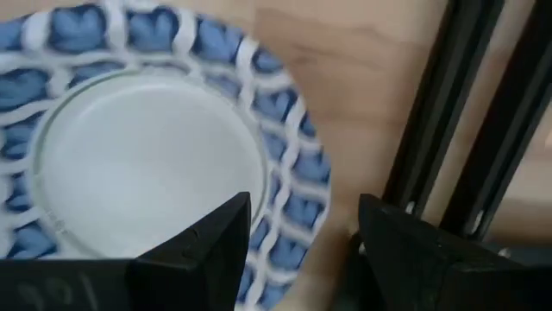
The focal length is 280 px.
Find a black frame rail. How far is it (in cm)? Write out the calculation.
Location: (448, 112)
Edges: (418, 92), (462, 109)
Span in pixels = √((462 - 418)² + (109 - 92)²) = 47 px
Physical span ≈ 2.6 cm
Depth = focal length × physical span / span in pixels = 280 × 2.6 / 47 = 15.5 cm
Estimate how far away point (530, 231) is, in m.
0.204
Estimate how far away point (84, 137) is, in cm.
15.5
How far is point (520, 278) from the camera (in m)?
0.042
